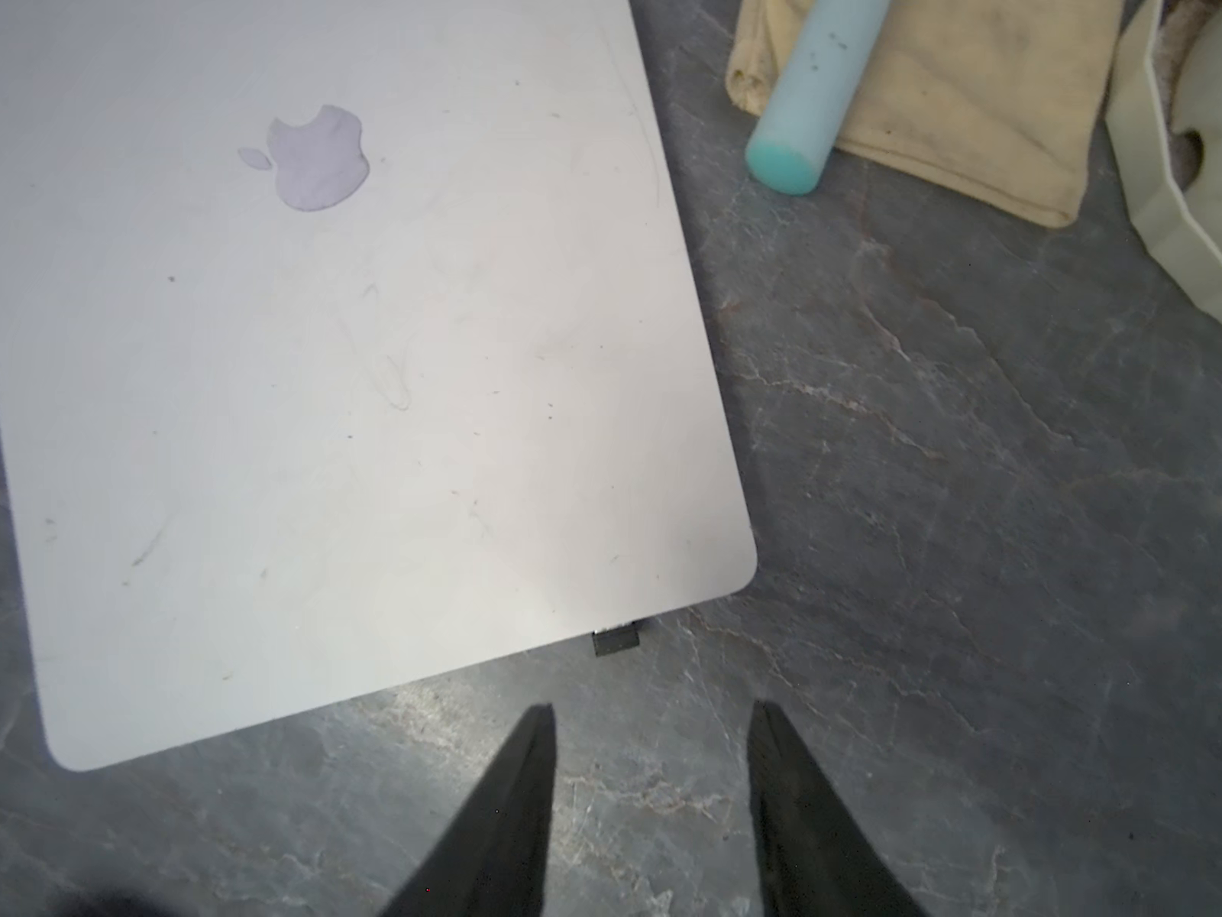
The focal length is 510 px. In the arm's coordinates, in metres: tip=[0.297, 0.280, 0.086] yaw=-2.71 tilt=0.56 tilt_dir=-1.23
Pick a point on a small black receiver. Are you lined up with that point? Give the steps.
Small black receiver: pixel (619, 639)
Going straight down, the gripper lands at: (638, 636)
Gap right in the image ~ -0.006 m
Gap up in the image ~ -0.001 m
Image right, in the arm's axes = (cos(yaw), sin(yaw)) = (cos(-2.71), sin(-2.71)) = (-0.908, -0.418)
Image up, in the arm's axes = (-sin(yaw), cos(yaw)) = (0.418, -0.908)
Move = gap right * image right + gap up * image up = -0.006 * (-0.908, -0.418) + (-0.001) * (0.418, -0.908) = (0.005, 0.003) m
Target = tip + move = (0.297, 0.280) + (0.005, 0.003) = (0.302, 0.283) m
Length of the move = sqrt(0.005**2 + 0.003**2) = 0.006 m
Lined up (within 0.02 m)? 0.006 < 0.02, so yes
